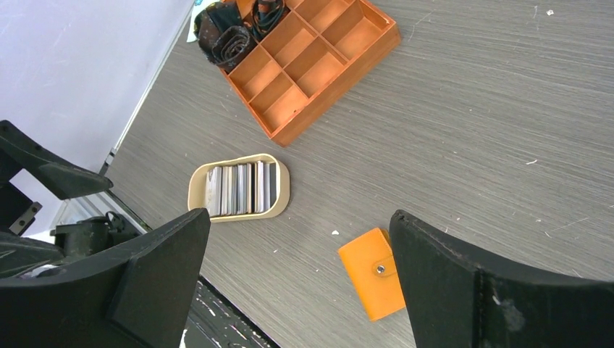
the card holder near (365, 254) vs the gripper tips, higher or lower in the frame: lower
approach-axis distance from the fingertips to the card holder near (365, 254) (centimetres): 11
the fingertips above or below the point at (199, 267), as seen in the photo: above
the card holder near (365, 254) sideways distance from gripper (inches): right: 3
